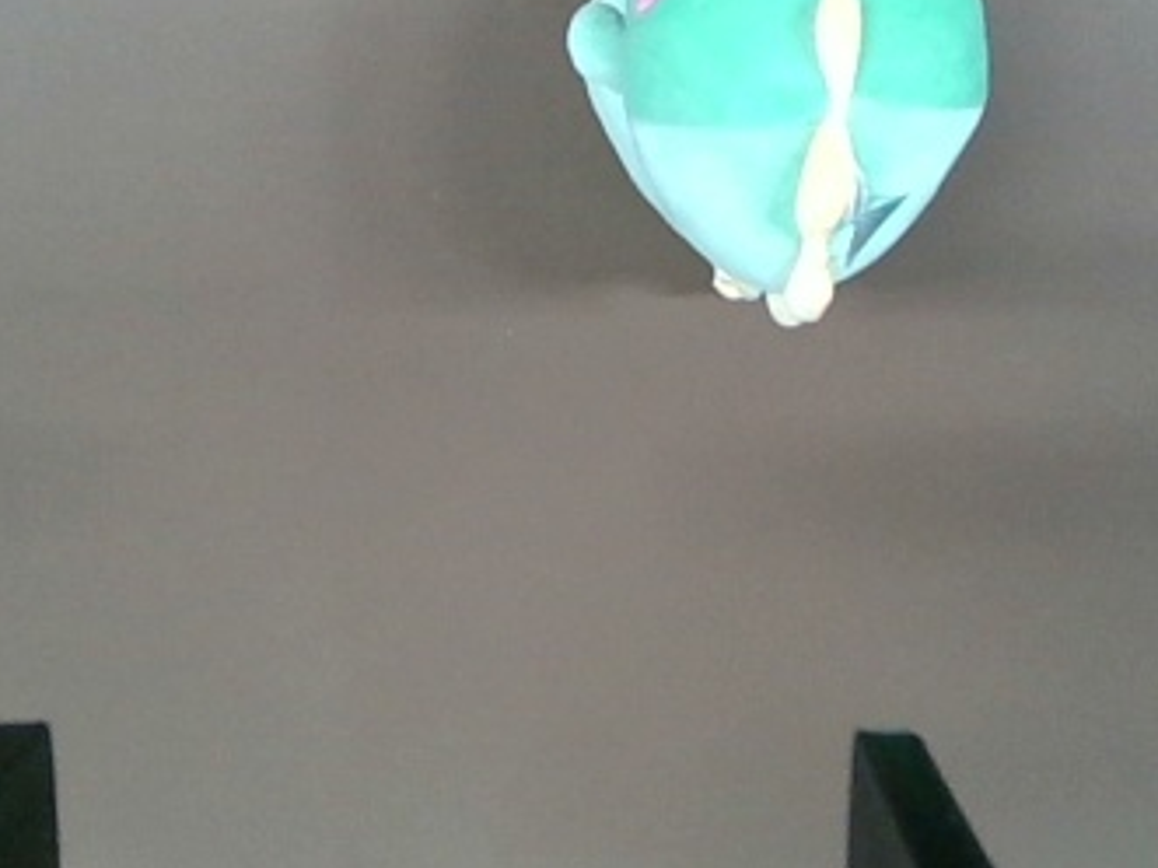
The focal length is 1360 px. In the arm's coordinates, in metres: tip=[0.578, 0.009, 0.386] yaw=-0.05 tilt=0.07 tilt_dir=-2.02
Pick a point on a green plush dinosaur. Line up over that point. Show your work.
Green plush dinosaur: pixel (781, 64)
Going straight down, the gripper lands at: (544, 246)
Offset right in the picture ≈ 0.067 m
Offset up in the picture ≈ 0.077 m
Picture right, in the arm's axes = (cos(yaw), sin(yaw)) = (cos(-0.05), sin(-0.05)) = (0.999, -0.050)
Picture up, in the arm's axes = (-sin(yaw), cos(yaw)) = (0.050, 0.999)
Move = offset right · picture right + offset up · picture up = 0.067 · (0.999, -0.050) + 0.077 · (0.050, 0.999) = (0.071, 0.074) m
Target = tip + move = (0.578, 0.009) + (0.071, 0.074) = (0.649, 0.083) m
Distance to move = √(0.071² + 0.074²) = 0.103 m
Lined up before the move (within 0.02 m)? 0.103 ≥ 0.02, so no
